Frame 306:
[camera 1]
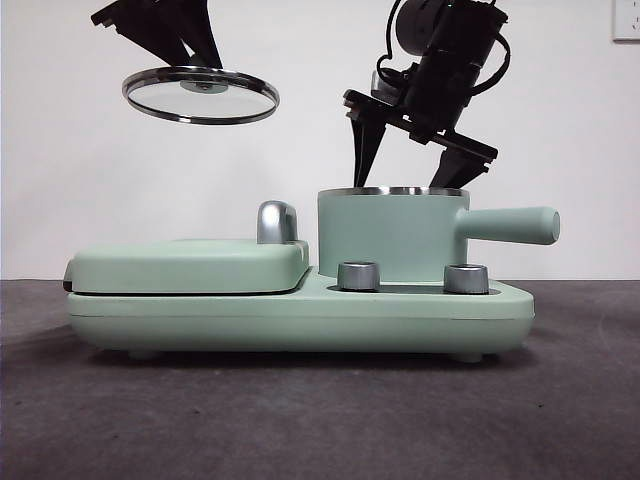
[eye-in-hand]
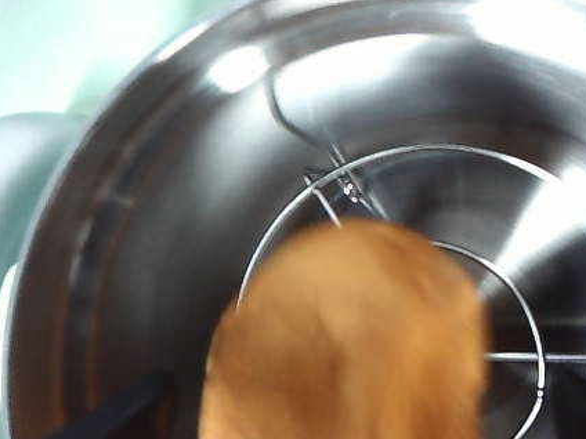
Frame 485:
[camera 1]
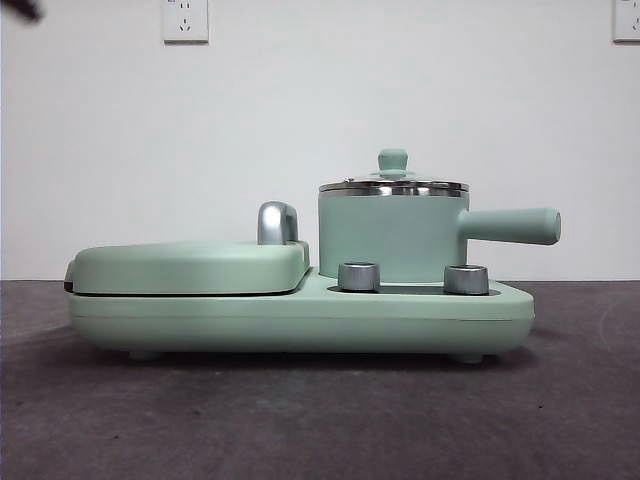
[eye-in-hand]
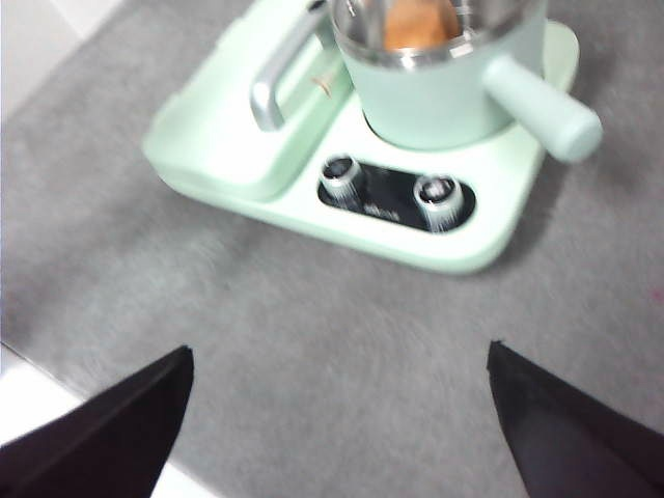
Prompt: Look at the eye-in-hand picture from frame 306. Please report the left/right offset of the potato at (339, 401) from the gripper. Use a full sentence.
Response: Laterally, the potato at (339, 401) lies away from the gripper tips by 5 millimeters to the left.

